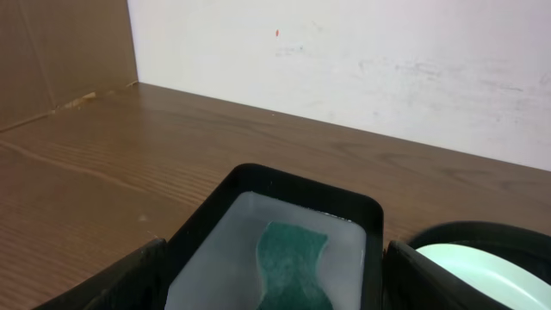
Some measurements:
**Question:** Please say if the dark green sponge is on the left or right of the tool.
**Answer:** Right

